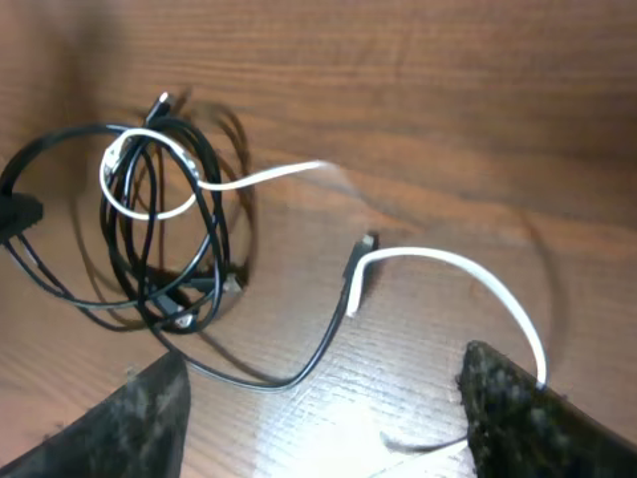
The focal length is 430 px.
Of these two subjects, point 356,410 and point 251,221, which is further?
point 251,221

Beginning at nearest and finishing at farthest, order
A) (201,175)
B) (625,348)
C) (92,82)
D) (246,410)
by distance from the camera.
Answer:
(625,348)
(246,410)
(201,175)
(92,82)

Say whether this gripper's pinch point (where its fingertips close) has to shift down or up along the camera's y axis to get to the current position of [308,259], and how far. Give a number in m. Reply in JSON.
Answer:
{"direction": "up", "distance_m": 0.022}

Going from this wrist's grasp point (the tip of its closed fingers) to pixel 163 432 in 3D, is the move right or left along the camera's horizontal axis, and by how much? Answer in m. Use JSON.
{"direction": "left", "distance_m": 0.031}

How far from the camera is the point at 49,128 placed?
1.188 feet

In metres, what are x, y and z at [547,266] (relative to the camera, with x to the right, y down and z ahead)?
(0.109, 0.013, 0.206)

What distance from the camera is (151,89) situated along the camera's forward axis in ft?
1.042

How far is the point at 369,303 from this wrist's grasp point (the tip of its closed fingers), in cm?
14.7

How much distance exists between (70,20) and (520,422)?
43.8cm

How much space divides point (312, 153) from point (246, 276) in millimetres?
87

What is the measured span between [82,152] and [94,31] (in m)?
0.101

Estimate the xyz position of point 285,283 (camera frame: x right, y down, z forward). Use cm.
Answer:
(-2.0, 2.7, 26.1)

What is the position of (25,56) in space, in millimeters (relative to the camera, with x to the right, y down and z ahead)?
(-266, -166, 384)

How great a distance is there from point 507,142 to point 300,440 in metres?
0.199

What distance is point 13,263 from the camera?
1.207ft

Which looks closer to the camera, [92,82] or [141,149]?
[141,149]

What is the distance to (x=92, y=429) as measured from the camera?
0.067 metres

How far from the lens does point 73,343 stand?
0.331 m

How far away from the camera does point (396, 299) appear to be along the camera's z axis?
9.20 inches

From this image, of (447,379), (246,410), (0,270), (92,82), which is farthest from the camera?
(0,270)

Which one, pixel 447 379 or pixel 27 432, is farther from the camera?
pixel 27 432

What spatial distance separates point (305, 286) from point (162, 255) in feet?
0.370

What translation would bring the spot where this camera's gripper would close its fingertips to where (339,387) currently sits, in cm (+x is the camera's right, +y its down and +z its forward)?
(1.3, 4.9, 14.8)

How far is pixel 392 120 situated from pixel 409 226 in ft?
0.200

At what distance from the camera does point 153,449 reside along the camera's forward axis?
0.086 meters

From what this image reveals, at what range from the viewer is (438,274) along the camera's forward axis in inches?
8.88

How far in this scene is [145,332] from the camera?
0.993 feet
